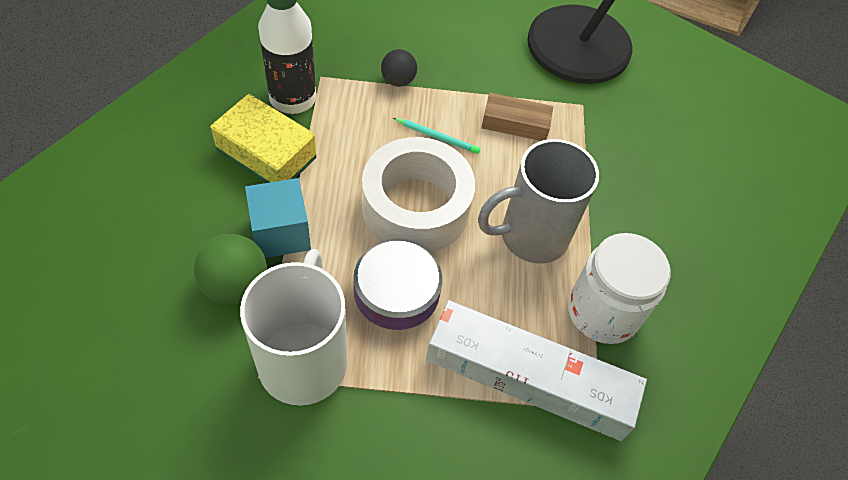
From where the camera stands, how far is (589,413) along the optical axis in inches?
25.13

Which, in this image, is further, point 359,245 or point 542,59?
point 542,59

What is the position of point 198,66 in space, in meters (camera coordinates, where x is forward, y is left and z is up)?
(0.866, 0.268, 0.206)

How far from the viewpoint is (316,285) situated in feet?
2.047

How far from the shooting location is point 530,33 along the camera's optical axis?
0.916 metres

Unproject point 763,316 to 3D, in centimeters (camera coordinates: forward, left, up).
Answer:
(74.3, -34.5, -7.8)

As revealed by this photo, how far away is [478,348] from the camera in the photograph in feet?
2.146

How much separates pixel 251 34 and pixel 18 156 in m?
1.023

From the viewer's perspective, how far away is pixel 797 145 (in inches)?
34.24

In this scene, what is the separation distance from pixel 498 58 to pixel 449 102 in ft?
0.335

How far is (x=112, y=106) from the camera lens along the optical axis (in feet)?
2.705

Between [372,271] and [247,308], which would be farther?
[372,271]

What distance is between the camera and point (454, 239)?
0.755 meters

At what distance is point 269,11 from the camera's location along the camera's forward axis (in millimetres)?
732

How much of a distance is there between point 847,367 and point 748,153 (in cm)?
90.4

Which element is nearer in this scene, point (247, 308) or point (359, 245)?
point (247, 308)

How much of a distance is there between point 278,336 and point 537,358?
0.789 feet
